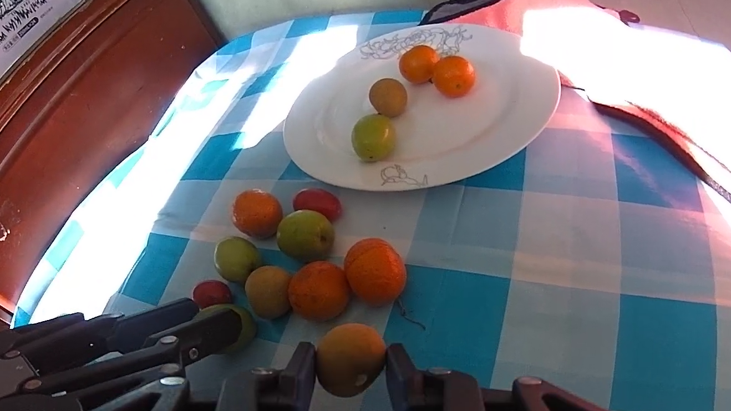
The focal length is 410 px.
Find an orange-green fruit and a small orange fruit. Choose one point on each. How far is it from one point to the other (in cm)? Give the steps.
Orange-green fruit: pixel (352, 349), depth ≈ 13.3 cm
Small orange fruit: pixel (318, 287), depth ≈ 20.0 cm
Offset across the image ≈ 2.2 cm
Depth offset = 20.0 − 13.3 = 6.7 cm
Distance = √(offset across the image² + depth offset²) = √(2.2² + 6.7²) = 7.1 cm
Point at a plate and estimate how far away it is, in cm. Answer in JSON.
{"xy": [447, 139], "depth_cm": 24.9}
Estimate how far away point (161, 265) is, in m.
0.29
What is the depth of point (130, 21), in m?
0.38
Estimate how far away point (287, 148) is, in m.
0.28
